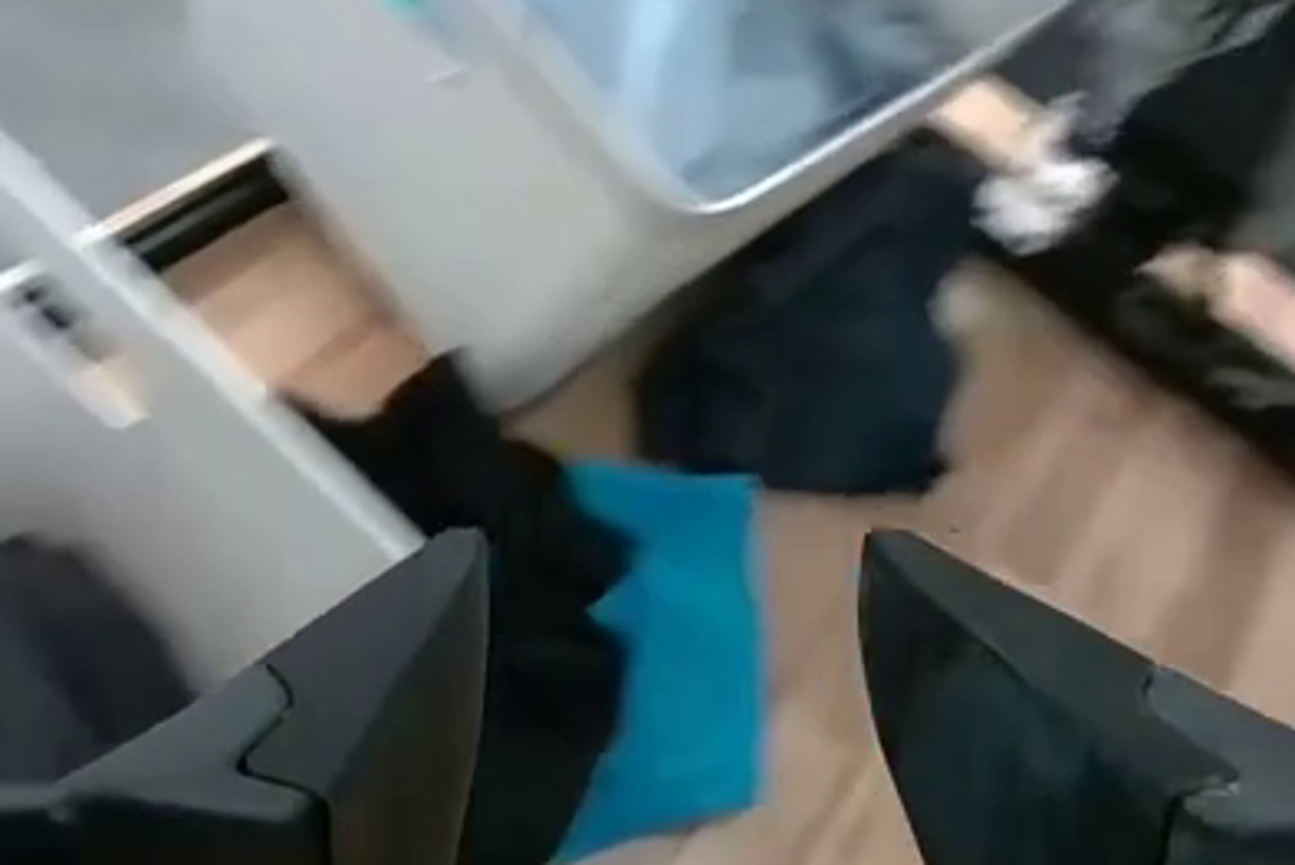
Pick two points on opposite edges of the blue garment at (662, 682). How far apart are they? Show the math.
Actual size ~ 15.5 cm
Edge pixels: (656, 834), (671, 476)
Size in the image = sqrt((671 - 656)**2 + (834 - 476)**2) = 358 px
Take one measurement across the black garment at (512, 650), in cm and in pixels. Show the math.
Actual size ~ 19.9 cm
Edge pixels: (435, 364), (563, 837)
Size in the image = sqrt((563 - 435)**2 + (837 - 364)**2) = 490 px
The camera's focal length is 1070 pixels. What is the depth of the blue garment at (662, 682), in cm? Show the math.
Distance from the camera = focal length * actual size / size in the image = 1070 * 15.5 / 358 = 46.3 cm
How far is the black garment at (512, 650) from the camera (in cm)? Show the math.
Distance from the camera = focal length * actual size / size in the image = 1070 * 19.9 / 490 = 43.5 cm
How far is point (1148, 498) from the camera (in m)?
0.618
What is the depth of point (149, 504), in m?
0.294
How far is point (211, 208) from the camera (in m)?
0.553
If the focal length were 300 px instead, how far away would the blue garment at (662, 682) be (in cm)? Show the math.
Distance from the camera = focal length * actual size / size in the image = 300 * 15.5 / 358 = 13.0 cm
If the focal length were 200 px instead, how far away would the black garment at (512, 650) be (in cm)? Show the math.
Distance from the camera = focal length * actual size / size in the image = 200 * 19.9 / 490 = 8.1 cm
